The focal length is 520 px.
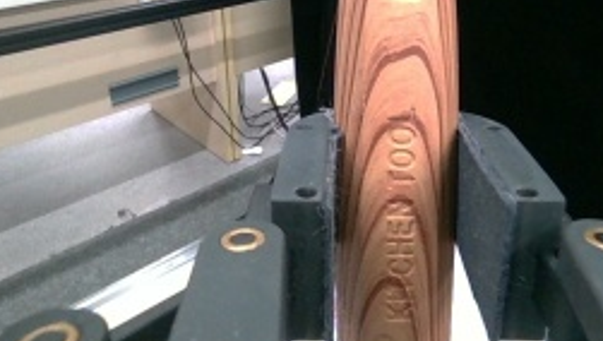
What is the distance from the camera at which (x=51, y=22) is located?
3.369 feet

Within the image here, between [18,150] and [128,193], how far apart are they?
545mm

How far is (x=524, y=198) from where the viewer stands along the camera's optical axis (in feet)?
0.243

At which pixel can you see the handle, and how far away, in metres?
(397,138), 0.096 metres

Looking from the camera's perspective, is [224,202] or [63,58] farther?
[224,202]

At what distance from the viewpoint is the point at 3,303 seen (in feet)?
4.675

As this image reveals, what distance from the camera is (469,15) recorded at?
1.242 m

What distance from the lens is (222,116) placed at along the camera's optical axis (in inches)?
71.47

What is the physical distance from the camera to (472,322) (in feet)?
1.683

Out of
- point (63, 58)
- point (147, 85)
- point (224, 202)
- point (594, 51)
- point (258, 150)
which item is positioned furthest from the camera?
point (258, 150)

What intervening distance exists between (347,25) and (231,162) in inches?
73.43

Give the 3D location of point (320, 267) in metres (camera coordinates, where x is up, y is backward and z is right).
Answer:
(-0.015, -0.081, 0.003)

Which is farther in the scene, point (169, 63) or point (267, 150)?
point (267, 150)

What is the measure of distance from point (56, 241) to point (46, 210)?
0.167 metres

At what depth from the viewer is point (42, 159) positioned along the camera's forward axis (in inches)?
77.50

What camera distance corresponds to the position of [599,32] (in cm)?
103.4

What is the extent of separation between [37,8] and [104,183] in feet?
2.371

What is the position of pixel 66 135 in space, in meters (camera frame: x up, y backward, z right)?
(0.140, -2.101, -0.914)
